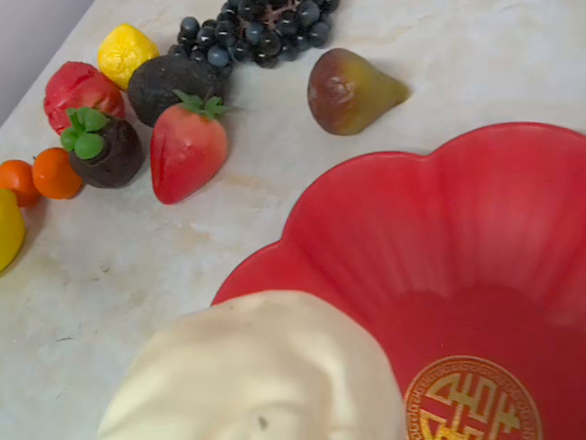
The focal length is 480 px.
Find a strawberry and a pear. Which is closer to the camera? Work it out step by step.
Strawberry: at (189, 147), depth ≈ 34.9 cm
Pear: at (350, 94), depth ≈ 30.7 cm
Depths: 30.7 < 34.9
Closer: pear
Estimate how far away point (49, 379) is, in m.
0.359
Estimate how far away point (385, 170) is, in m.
0.259
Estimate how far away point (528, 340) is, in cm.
23.4
